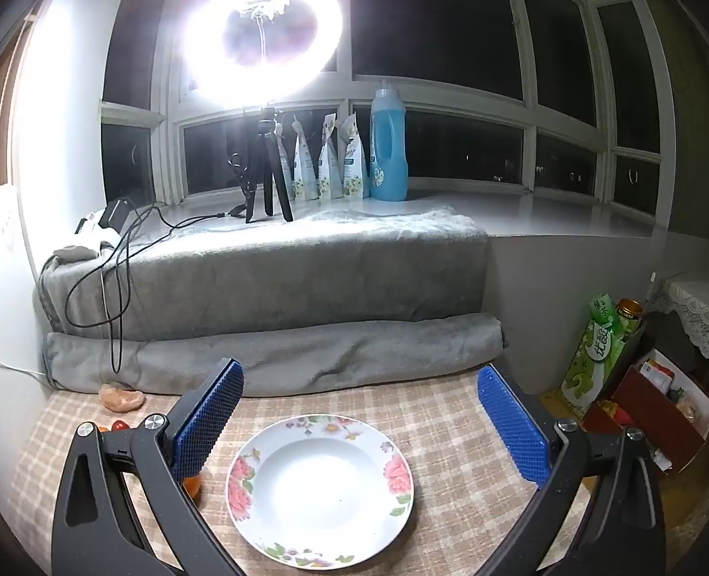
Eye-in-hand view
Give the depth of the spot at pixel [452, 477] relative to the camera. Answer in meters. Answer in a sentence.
The spot at pixel [452, 477] is at a depth of 0.241 m.
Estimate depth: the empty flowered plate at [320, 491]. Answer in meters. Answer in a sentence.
The distance from the camera to the empty flowered plate at [320, 491] is 0.233 m.
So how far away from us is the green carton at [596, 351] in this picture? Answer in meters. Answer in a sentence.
From the viewpoint of this photo, the green carton at [596, 351] is 0.454 m away.
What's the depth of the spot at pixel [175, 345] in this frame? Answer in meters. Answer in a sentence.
The distance between the camera and the spot at pixel [175, 345] comes out to 0.350 m.
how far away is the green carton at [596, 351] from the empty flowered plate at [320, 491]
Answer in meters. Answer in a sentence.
The empty flowered plate at [320, 491] and the green carton at [596, 351] are 0.624 m apart.
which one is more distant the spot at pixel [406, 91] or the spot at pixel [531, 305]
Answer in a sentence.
Comparing how far the spot at pixel [406, 91] and the spot at pixel [531, 305] are from the camera, the farther is the spot at pixel [406, 91].
